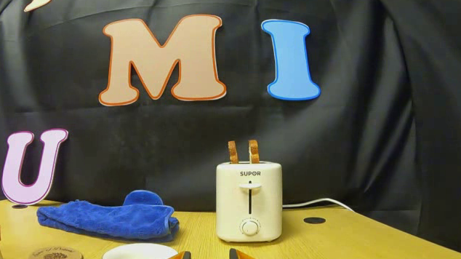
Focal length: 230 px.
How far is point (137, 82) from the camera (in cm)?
61.9
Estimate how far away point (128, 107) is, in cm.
64.8
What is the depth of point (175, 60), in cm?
61.4
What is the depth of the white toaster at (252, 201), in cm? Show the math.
Actual size ~ 12.6 cm
Opposite edges: (216, 201), (282, 201)
Apparent size = 282 - 216 = 66 px
Distance from the camera = focal length * actual size / apparent size = 230 * 12.6 / 66 = 43.9 cm
